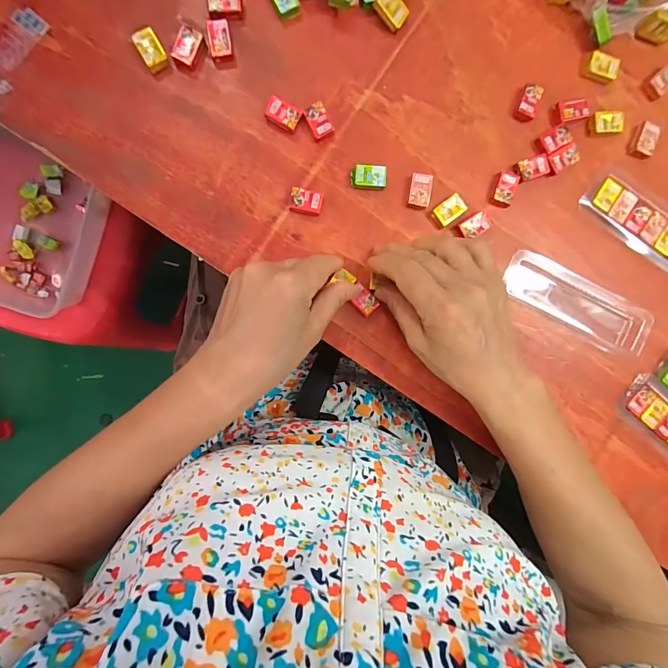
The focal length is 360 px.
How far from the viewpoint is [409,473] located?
0.255 m

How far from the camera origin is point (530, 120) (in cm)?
30.1

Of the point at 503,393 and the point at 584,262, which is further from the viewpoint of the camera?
the point at 584,262

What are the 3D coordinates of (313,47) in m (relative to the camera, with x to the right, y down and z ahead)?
(-0.016, -0.227, 0.287)

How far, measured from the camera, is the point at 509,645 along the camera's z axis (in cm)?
17.8

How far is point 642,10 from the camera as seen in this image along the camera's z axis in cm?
29.3

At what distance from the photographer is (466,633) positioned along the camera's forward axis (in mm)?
175

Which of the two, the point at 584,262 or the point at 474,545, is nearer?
the point at 474,545

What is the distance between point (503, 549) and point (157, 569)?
0.197 metres

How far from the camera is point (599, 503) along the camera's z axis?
0.844 feet

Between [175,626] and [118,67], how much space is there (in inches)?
14.10

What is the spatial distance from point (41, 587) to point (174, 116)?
31.7 centimetres

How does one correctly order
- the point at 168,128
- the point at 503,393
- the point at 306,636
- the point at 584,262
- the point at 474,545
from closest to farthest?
the point at 306,636 → the point at 474,545 → the point at 503,393 → the point at 168,128 → the point at 584,262

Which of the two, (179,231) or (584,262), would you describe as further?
(584,262)

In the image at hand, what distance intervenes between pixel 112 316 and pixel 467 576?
2.059 feet

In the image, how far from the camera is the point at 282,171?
0.292 meters

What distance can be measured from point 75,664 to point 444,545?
181 millimetres

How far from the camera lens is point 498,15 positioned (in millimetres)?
295

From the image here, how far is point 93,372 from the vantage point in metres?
0.934

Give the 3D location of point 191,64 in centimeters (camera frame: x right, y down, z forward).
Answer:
(-10.9, -20.7, 27.7)

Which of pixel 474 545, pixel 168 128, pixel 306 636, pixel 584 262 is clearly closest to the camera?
pixel 306 636

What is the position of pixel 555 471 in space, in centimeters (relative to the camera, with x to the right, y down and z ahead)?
(15.4, 9.5, 25.0)

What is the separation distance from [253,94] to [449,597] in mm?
365
